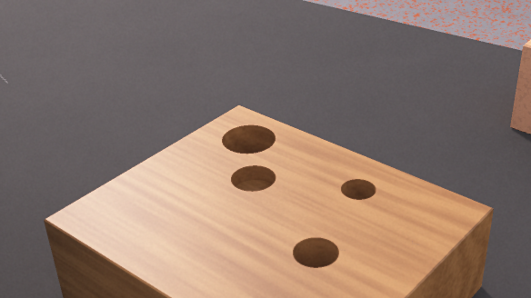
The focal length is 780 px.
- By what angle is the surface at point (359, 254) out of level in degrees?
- 0°
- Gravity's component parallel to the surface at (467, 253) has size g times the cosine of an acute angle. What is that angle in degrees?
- 0°
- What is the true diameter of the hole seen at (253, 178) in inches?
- 0.6 in
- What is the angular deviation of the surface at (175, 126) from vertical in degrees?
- 90°
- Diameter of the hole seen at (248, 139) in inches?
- 0.8 in
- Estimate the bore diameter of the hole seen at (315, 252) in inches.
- 0.6 in
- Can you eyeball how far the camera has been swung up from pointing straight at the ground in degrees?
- 57°
